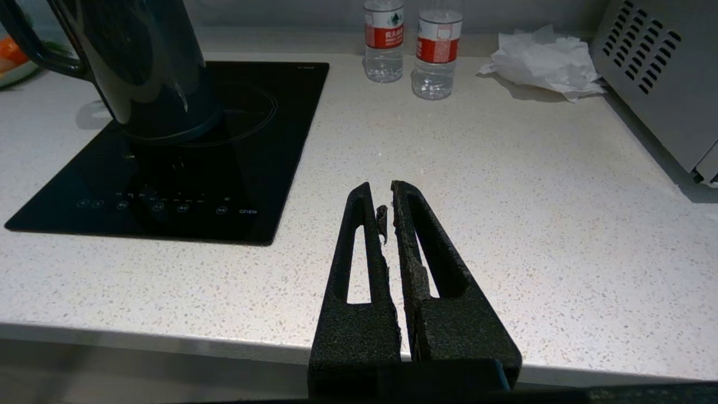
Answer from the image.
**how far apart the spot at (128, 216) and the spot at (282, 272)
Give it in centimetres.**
20.0

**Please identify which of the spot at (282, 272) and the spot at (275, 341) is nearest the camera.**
spot at (275, 341)

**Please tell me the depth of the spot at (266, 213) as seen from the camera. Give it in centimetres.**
40.0

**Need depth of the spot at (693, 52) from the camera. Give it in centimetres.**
38.9

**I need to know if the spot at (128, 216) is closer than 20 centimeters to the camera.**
no

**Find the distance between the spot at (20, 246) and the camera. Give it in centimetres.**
38.2

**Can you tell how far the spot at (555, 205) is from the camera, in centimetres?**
40.0

